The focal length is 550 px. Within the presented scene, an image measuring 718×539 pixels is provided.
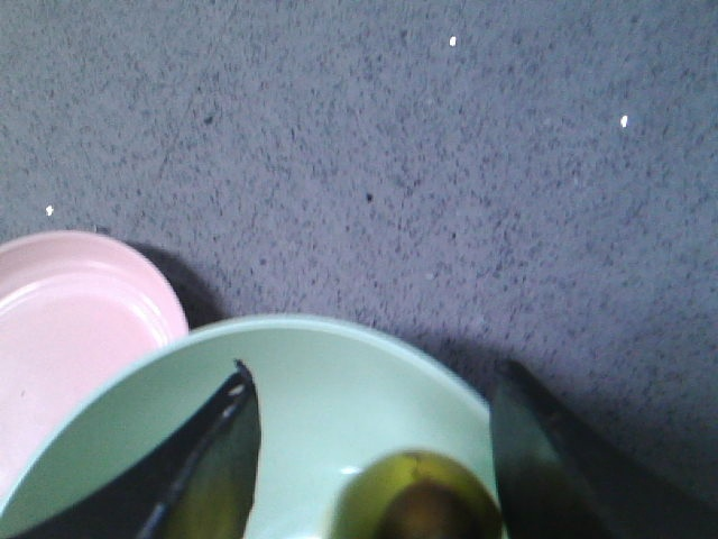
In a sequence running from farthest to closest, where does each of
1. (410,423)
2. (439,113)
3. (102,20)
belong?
(102,20)
(439,113)
(410,423)

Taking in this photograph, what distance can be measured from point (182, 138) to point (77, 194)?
0.077 metres

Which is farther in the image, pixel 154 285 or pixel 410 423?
pixel 154 285

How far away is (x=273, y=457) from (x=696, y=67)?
301 millimetres

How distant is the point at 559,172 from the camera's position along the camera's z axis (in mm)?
298

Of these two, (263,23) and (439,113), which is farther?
(263,23)

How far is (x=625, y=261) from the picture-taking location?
0.889ft

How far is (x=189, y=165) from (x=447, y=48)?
0.592ft

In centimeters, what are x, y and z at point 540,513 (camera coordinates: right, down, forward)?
(2.8, 4.0, 8.8)

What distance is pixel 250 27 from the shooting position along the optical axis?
39.5cm

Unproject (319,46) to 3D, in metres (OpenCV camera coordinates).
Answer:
(-0.030, -0.143, 0.374)

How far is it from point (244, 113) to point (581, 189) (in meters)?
0.214

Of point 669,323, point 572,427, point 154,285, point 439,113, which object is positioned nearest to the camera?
point 572,427

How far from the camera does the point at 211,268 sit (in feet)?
1.040

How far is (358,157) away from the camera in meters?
0.329

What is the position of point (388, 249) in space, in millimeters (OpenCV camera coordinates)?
(14, -4, 300)

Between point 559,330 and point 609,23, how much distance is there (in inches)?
7.68

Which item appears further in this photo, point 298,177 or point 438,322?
point 298,177

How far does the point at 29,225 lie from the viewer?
361mm

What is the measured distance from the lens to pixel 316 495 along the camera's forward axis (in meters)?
0.235

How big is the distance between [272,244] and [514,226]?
0.135 metres

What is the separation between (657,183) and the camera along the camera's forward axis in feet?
0.931

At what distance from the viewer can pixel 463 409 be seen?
17.2cm
